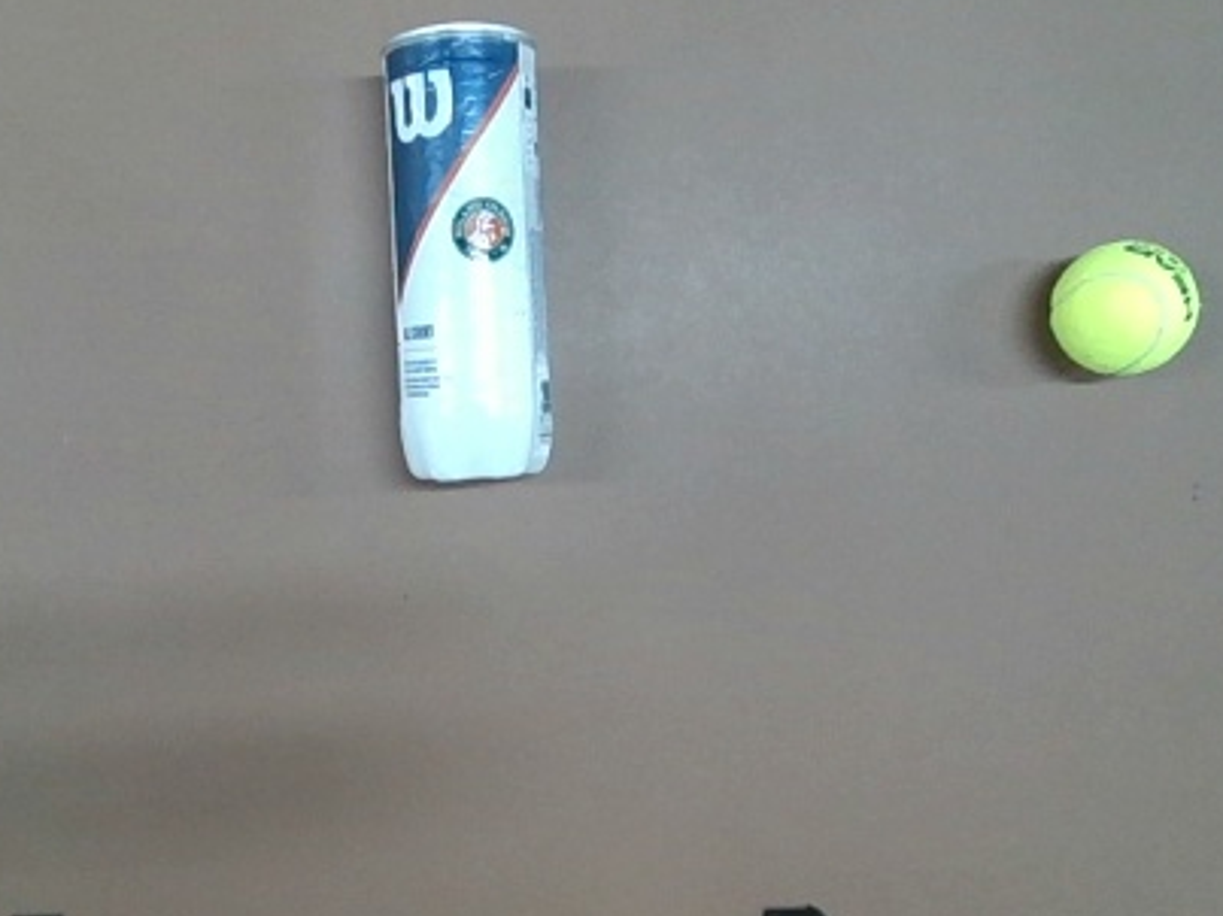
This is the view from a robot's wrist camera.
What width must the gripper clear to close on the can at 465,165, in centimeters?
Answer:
~6.9cm
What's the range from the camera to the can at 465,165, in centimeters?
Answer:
~54.2cm
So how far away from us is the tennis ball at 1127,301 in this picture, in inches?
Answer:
~22.2in
